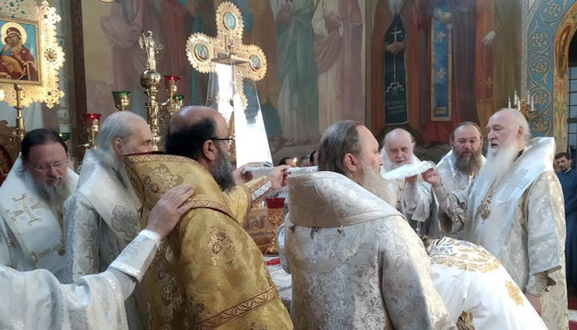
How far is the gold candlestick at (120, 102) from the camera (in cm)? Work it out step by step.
Endpoints: (120, 90), (120, 111)
Actual span ≈ 17.9 cm
Span in the image = 111 - 90 = 21 px
Focal length ≈ 470 px
Distance = focal length × actual span / span in the image = 470 × 17.9 / 21 = 400.6 cm
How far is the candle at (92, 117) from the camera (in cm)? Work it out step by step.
Endpoints: (83, 116), (101, 115)
Actual span ≈ 16.0 cm
Span in the image = √((101 - 83)² + (116 - 115)²) = 18 px
Distance = focal length × actual span / span in the image = 470 × 16.0 / 18 = 417.8 cm
